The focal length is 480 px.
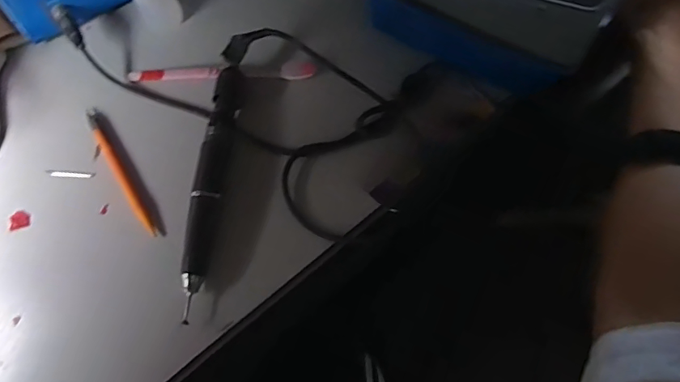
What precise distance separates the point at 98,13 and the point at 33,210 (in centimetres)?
19.5

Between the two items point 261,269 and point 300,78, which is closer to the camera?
point 261,269

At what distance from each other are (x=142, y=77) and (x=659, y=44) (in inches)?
17.51

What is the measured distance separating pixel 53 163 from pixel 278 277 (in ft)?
0.723

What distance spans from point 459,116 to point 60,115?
347mm

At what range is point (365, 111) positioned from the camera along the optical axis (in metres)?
0.405

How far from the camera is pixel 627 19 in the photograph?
42.8cm

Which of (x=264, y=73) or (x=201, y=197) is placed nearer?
(x=201, y=197)

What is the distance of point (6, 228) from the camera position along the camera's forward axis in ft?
1.292

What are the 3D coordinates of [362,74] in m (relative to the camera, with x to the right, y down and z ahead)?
(0.020, -0.103, 0.425)

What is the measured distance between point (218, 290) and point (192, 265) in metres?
0.028

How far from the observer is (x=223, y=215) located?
389mm

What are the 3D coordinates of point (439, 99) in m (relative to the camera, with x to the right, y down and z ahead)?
(0.085, -0.078, 0.411)

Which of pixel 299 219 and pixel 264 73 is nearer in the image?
pixel 299 219

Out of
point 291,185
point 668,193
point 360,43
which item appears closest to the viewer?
point 668,193

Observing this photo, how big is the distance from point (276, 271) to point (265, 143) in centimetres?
10.9

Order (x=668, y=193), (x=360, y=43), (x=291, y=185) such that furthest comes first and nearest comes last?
1. (x=360, y=43)
2. (x=291, y=185)
3. (x=668, y=193)

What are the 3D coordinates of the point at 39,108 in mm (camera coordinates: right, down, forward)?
(-267, -74, 429)

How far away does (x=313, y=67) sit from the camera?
0.432 metres

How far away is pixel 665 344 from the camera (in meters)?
0.277

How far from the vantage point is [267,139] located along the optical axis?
1.343 ft

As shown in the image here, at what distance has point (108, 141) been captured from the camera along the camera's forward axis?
1.356 ft

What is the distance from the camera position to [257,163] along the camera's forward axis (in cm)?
40.3
